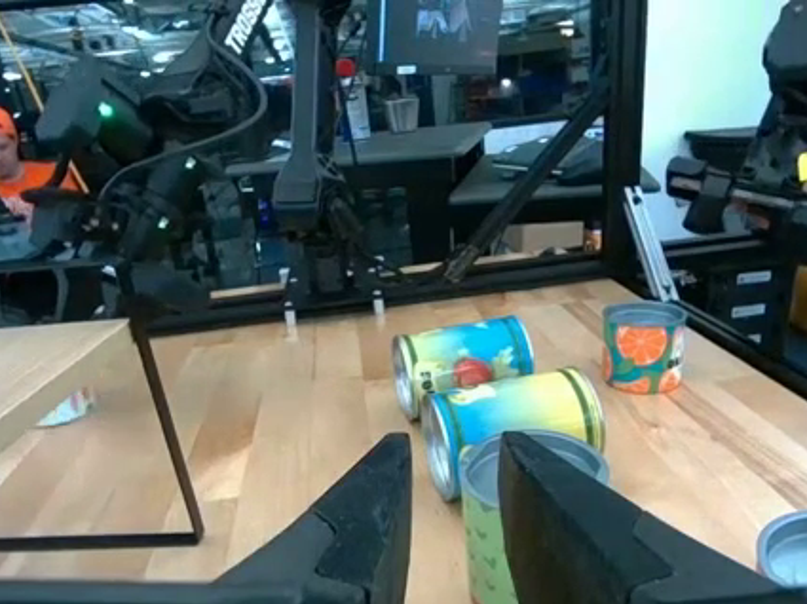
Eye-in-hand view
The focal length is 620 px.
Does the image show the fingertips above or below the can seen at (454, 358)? The fingertips appear below the can seen at (454, 358) in the image.
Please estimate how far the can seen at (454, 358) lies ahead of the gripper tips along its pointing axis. Approximately 13.3in.
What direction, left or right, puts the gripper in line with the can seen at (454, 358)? I'm going with right.
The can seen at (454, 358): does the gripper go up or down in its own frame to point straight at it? Go down.
